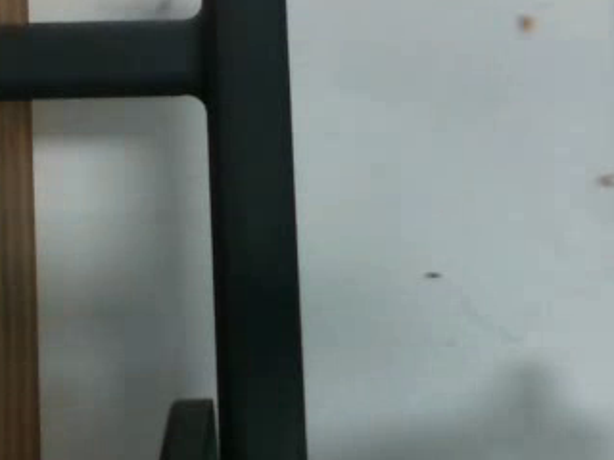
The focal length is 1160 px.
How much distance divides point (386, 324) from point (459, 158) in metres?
0.04

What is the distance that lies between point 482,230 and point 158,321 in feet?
0.24

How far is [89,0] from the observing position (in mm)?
259

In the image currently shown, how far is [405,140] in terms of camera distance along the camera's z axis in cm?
25.5

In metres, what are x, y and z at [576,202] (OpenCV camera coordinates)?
(0.058, -0.006, 0.253)

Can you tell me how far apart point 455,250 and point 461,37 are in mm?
47

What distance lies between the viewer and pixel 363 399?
0.805 feet

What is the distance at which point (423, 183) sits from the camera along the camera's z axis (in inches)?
9.96

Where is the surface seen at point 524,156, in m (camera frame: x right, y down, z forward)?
(0.047, -0.016, 0.254)

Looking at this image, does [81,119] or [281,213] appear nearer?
[281,213]

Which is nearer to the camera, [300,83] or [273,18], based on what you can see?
[273,18]

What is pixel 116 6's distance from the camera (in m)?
0.26

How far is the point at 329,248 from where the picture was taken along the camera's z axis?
25.1 centimetres

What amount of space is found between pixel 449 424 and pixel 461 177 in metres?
0.05

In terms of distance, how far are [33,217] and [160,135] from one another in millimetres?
33

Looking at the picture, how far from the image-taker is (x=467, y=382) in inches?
9.69

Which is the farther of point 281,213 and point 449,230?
point 449,230

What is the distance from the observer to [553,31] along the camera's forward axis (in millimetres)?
259

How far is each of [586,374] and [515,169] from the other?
0.05m

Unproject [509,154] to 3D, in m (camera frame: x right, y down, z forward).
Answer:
(0.044, -0.016, 0.254)

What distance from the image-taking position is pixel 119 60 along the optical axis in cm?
17.4
